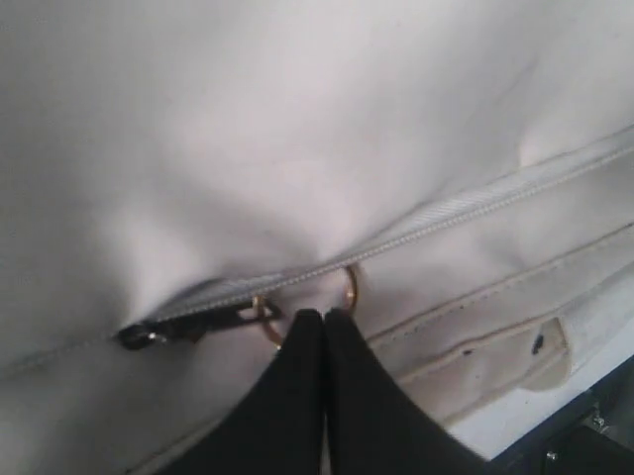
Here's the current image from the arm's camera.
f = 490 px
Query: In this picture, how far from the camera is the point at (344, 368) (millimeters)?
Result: 87 mm.
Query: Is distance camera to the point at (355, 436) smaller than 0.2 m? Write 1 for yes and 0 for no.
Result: 1
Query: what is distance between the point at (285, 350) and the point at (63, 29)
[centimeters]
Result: 6.5 cm.
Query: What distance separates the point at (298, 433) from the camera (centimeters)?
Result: 6.8 cm.
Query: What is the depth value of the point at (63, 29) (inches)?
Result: 2.7 in.
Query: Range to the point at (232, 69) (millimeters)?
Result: 83 mm.
